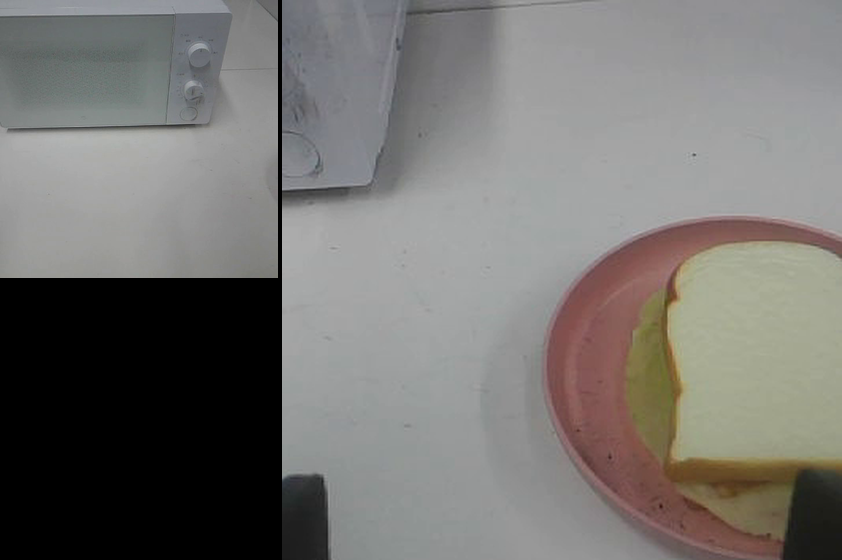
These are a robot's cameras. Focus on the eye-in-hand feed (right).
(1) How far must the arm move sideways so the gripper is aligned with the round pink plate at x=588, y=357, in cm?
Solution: right by 2.4 cm
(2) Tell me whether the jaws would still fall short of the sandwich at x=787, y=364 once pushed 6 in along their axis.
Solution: yes
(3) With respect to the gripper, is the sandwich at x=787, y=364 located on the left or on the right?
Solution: right
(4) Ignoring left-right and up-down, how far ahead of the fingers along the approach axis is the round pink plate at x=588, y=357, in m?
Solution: around 0.292 m
